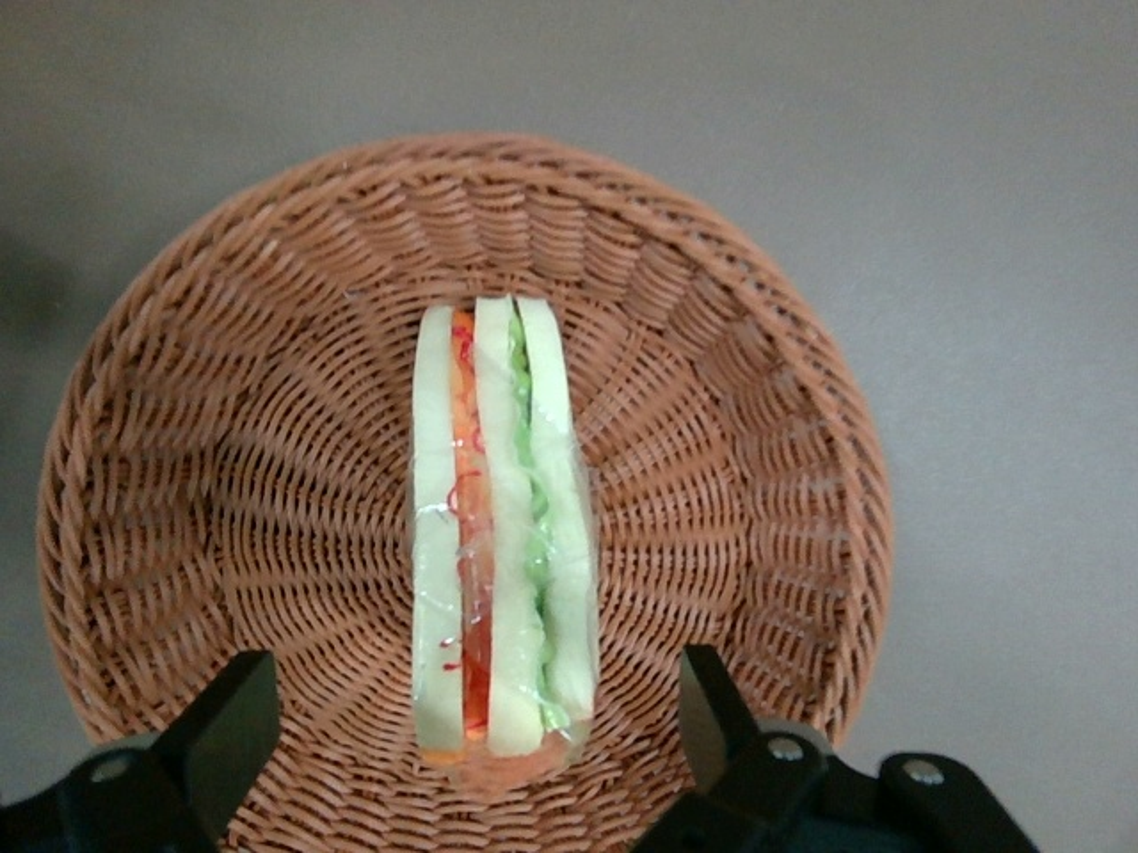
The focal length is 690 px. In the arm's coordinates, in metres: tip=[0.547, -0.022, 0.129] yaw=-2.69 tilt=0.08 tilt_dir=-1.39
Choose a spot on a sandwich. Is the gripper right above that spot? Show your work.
Sandwich: pixel (496, 553)
Spot straight below the gripper: (525, 637)
Offset right in the image ≈ -0.008 m
Offset up in the image ≈ 0.017 m
Image right, in the arm's axes = (cos(yaw), sin(yaw)) = (cos(-2.69), sin(-2.69)) = (-0.900, -0.436)
Image up, in the arm's axes = (-sin(yaw), cos(yaw)) = (0.436, -0.900)
Move = offset right × image right + offset up × image up = -0.008 × (-0.900, -0.436) + 0.017 × (0.436, -0.900) = (0.015, -0.012) m
New position = tip + move = (0.547, -0.022) + (0.015, -0.012) = (0.562, -0.034) m
Distance to move = √(0.015² + (-0.012)²) = 0.019 m
Lined up (within 0.02 m)? 0.019 < 0.02, so yes
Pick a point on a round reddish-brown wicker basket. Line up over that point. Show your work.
Round reddish-brown wicker basket: pixel (196, 409)
Spot straight below the gripper: (525, 637)
Offset right in the image ≈ -0.125 m
Offset up in the image ≈ 0.055 m
Image right, in the arm's axes = (cos(yaw), sin(yaw)) = (cos(-2.69), sin(-2.69)) = (-0.900, -0.436)
Image up, in the arm's axes = (-sin(yaw), cos(yaw)) = (0.436, -0.900)
Move = offset right × image right + offset up × image up = -0.125 × (-0.900, -0.436) + 0.055 × (0.436, -0.900) = (0.136, 0.005) m
New position = tip + move = (0.547, -0.022) + (0.136, 0.005) = (0.683, -0.017) m
Distance to move = √(0.136² + 0.005²) = 0.136 m
Already lined up (within 0.02 m)? 0.136 ≥ 0.02, so no
